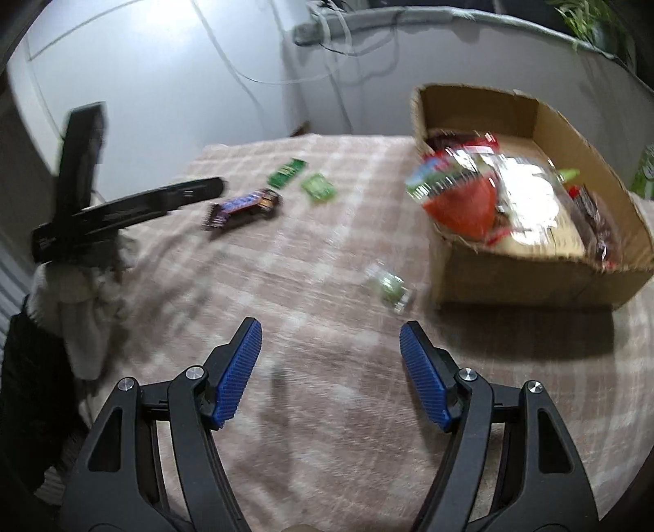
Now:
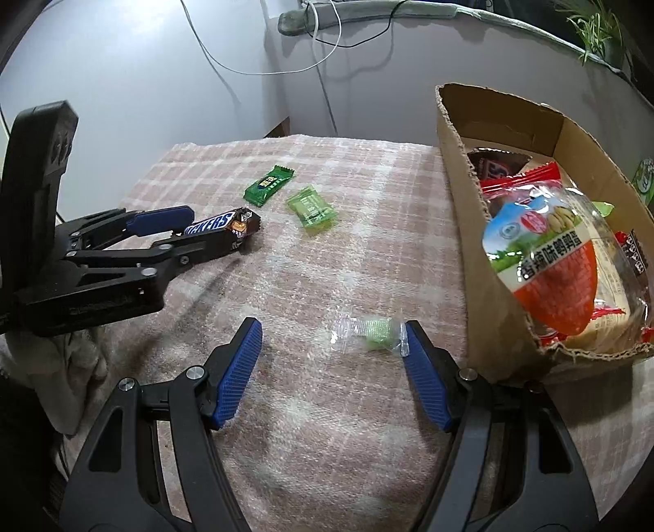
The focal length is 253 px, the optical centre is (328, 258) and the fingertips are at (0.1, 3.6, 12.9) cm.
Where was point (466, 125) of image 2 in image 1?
[449, 118]
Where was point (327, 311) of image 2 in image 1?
[325, 252]
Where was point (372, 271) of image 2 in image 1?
[359, 225]
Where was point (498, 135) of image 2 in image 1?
[479, 124]
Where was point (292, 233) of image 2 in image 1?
[304, 205]
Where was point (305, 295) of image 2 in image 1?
[310, 243]
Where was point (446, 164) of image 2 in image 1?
[420, 150]
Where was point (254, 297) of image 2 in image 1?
[273, 246]
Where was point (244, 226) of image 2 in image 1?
[268, 202]
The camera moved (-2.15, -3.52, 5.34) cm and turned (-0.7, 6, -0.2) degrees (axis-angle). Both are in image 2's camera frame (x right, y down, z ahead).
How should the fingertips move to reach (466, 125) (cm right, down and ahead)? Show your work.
In image 1: (449, 118)
Lens distortion: large, but it has little effect on this depth
With the camera's turn undone = (449, 118) rotated by (0.7, -6, 0.2) degrees = (419, 120)
Shift in x = 419 - 466 = -47 px
Pixels from centre = 419 - 328 = 91 px
Depth = (focal length · move right - pixels from centre · move ahead) / shift = (253 · (-2.15) - 91 · 5.34) / (-47) = (-543.95 - 485.94) / (-47) = -1029.89 / (-47) = 21.9 cm
Right of the camera ≈ 15.1 cm
Down from the camera ≈ -14.6 cm
Offset = (right, down, depth) - fingertips = (15.1, -14.6, 21.9) - (0.1, 3.6, 12.9) = (15.0, -18.2, 9.0) cm
Between the fingers? no
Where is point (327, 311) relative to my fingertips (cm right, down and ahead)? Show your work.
In image 1: (325, 252)
Lens distortion: small
With the camera's turn undone = (325, 252) rotated by (0.7, -6, 0.2) degrees = (298, 249)
Shift in y = 249 - 311 = -62 px
Pixels from centre = 249 - 258 = -9 px
Depth = (focal length · move down - pixels from centre · move ahead) / shift = (253 · (-3.52) - (-9) · 5.34) / (-62) = (-890.56 - (-48.06)) / (-62) = -842.5 / (-62) = 13.6 cm
Right of the camera = (x - centre x) · depth / focal length = (327 - 328) · 13.6 / 253 = -0.1 cm
Down from the camera = (y - centre y) · depth / focal length = (311 - 258) · 13.6 / 253 = 2.8 cm
Offset = (right, down, depth) - fingertips = (-0.1, 2.8, 13.6) - (0.1, 3.6, 12.9) = (-0.2, -0.8, 0.7) cm
Between the fingers? maybe
